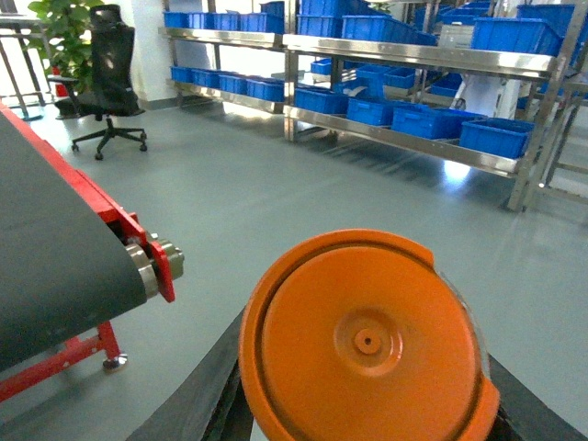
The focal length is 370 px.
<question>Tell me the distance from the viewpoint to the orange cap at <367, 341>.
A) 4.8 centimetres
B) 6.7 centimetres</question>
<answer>B)</answer>
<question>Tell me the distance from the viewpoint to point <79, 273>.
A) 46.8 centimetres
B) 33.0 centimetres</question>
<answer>A)</answer>
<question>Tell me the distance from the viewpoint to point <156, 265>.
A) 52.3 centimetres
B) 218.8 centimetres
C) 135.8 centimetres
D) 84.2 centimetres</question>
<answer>A)</answer>
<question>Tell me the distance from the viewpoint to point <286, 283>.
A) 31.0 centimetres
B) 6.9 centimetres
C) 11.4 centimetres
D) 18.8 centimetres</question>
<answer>B)</answer>
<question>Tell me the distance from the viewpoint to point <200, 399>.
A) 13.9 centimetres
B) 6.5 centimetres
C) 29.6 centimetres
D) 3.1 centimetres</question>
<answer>B)</answer>
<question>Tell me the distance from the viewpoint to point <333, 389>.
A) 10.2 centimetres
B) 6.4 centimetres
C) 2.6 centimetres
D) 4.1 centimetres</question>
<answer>B)</answer>
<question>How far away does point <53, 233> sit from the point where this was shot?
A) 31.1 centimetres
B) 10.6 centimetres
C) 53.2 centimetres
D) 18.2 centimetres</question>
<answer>C)</answer>
